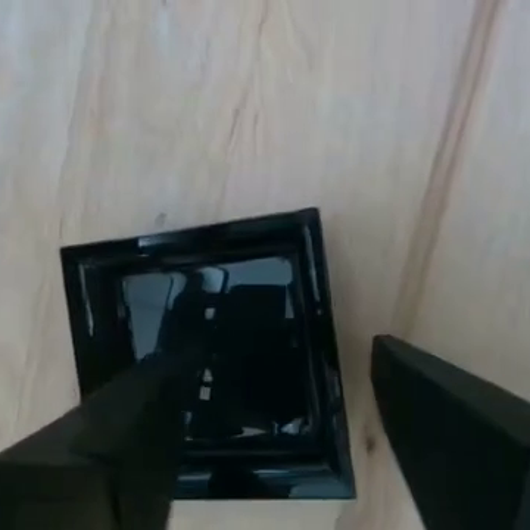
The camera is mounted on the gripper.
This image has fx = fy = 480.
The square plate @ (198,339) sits 0.02m from the gripper's fingertips.
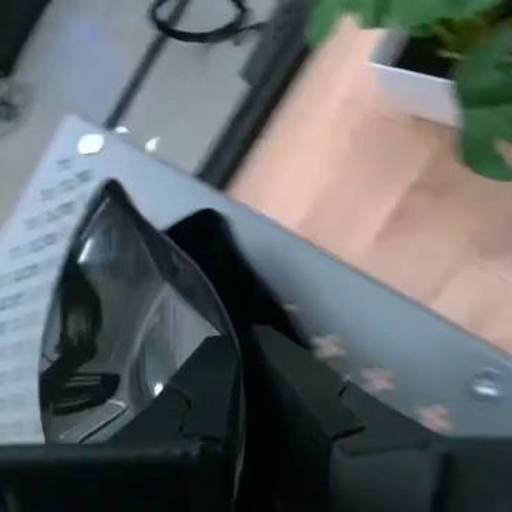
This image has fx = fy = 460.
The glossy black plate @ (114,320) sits 0.04m from the gripper's fingertips.
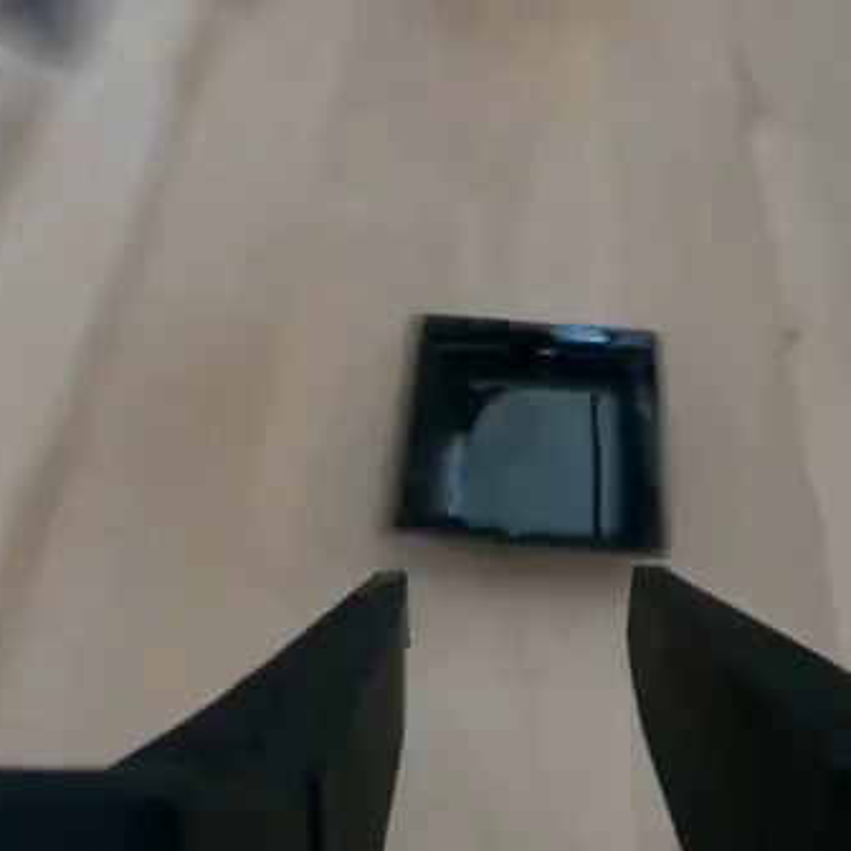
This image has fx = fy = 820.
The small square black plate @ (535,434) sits 0.09m from the gripper's fingertips.
